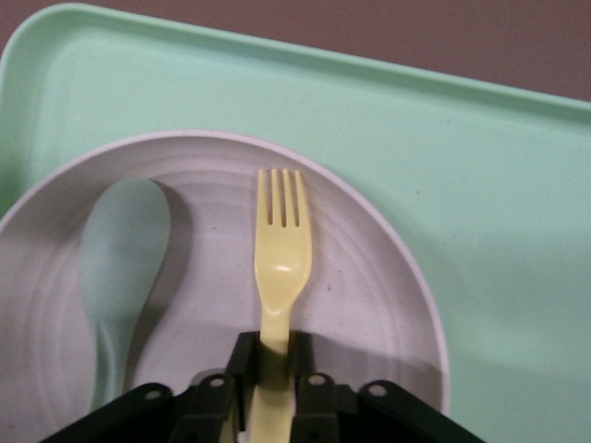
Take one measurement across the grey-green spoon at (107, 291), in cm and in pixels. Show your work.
Real span ≈ 2.8 cm
Opposite edges: (79, 283), (144, 302)
Apparent span = √((144 - 79)² + (302 - 283)²) = 68 px
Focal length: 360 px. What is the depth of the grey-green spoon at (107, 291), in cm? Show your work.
Depth = focal length × real span / apparent span = 360 × 2.8 / 68 = 14.8 cm
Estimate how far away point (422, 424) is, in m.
0.094
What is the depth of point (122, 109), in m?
0.163
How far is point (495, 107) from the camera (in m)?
0.151
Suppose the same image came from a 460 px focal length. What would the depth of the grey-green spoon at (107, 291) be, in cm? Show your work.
Depth = focal length × real span / apparent span = 460 × 2.8 / 68 = 18.9 cm
